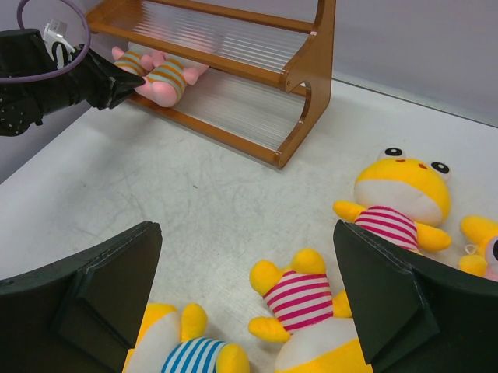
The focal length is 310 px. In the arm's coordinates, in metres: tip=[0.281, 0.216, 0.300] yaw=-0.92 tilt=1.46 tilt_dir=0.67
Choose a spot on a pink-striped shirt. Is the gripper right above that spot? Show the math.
Pink-striped shirt: pixel (299, 301)
Where the gripper would land: (286, 316)
Error right in the image ≈ 0.017 m
Error up in the image ≈ 0.016 m
Image right, in the arm's axes = (cos(yaw), sin(yaw)) = (cos(-0.92), sin(-0.92)) = (0.606, -0.796)
Image up, in the arm's axes = (-sin(yaw), cos(yaw)) = (0.796, 0.606)
Move = error right × image right + error up × image up = 0.017 × (0.606, -0.796) + 0.016 × (0.796, 0.606) = (0.023, -0.004) m
Target = tip + move = (0.281, 0.216) + (0.023, -0.004) = (0.304, 0.212) m
Distance to move = √(0.023² + (-0.004)²) = 0.023 m
Lined up (within 0.02 m)? 0.023 ≥ 0.02, so no
